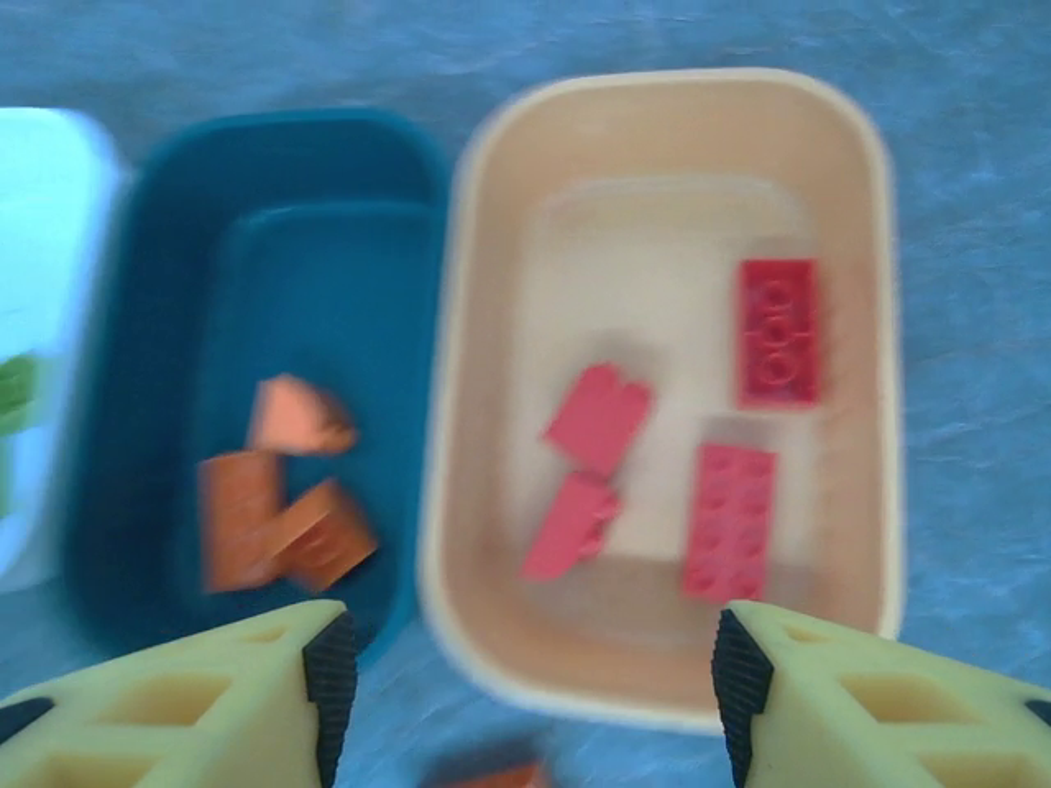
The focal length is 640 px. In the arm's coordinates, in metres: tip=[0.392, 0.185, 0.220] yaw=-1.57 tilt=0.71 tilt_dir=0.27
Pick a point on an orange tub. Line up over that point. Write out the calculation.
Orange tub: pixel (431, 544)
Where the gripper would land: (633, 567)
Error right in the image ≈ -0.069 m
Error up in the image ≈ 0.011 m
Image right, in the arm's axes = (cos(yaw), sin(yaw)) = (cos(-1.57), sin(-1.57)) = (0.001, -1.000)
Image up, in the arm's axes = (-sin(yaw), cos(yaw)) = (1.000, 0.001)
Move = error right × image right + error up × image up = -0.069 × (0.001, -1.000) + 0.011 × (1.000, 0.001) = (0.011, 0.069) m
New position = tip + move = (0.392, 0.185) + (0.011, 0.069) = (0.403, 0.254) m
Length of the move = √(0.011² + 0.069²) = 0.070 m
Lined up already (within 0.02 m)? 0.070 ≥ 0.02, so no
